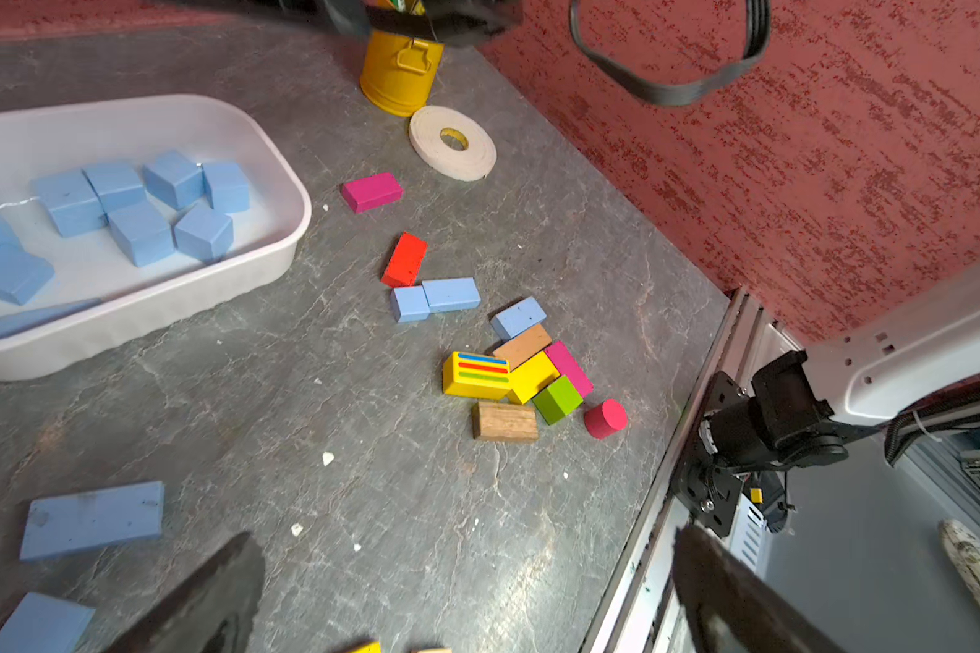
Which horizontal way, in image terms, does the magenta brick seen at [371, 190] need to be moved to align with the gripper?
Right.
Which way in the frame, right or left, does the flat brick seen at [91, 521] need to be nudged to align with the gripper?
Right.
Is the flat brick seen at [91, 521] down or up from the magenta brick seen at [371, 190] as it appears in the image?
Down.
If a person carried the flat brick seen at [91, 521] to the magenta brick seen at [371, 190], would they be moving it farther from the camera or closer to the camera?
Farther.
